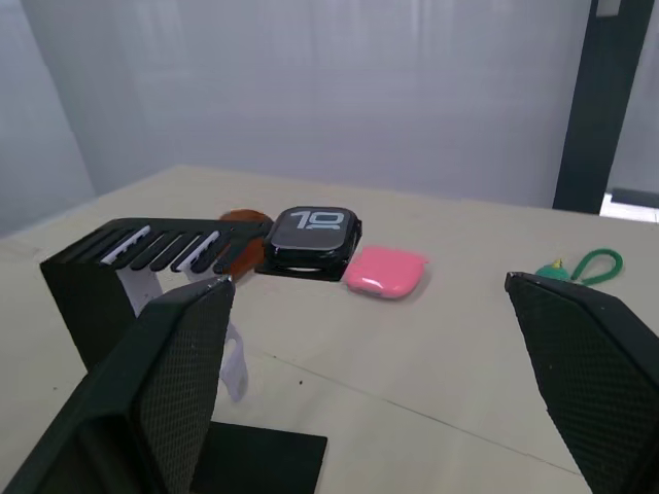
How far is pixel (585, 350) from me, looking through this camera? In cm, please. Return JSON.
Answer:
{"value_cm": 7.3}
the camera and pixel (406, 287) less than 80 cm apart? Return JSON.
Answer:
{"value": true}
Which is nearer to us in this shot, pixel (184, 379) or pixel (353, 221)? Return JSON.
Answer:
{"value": "pixel (184, 379)"}
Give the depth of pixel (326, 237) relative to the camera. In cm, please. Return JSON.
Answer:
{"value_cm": 15.3}
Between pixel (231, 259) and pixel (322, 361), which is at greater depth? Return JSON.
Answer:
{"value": "pixel (322, 361)"}
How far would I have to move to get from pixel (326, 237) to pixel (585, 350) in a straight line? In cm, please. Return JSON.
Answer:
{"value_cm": 9.5}
